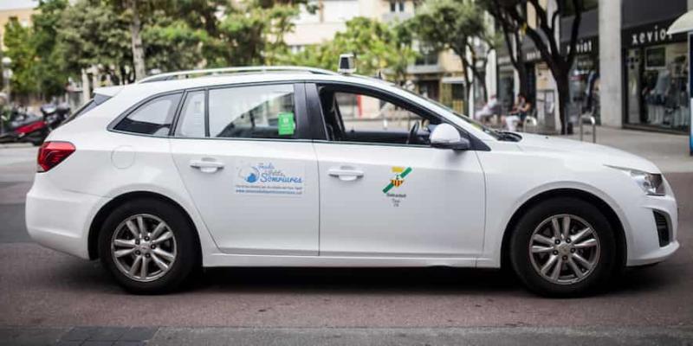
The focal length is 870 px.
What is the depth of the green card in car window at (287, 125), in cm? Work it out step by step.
Edges: (286, 112), (286, 136)
Actual size ≈ 17.4 cm
Apparent size = 136 − 112 = 24 px
Depth = focal length × actual size ÷ apparent size = 870 × 17.4 ÷ 24 = 630.7 cm
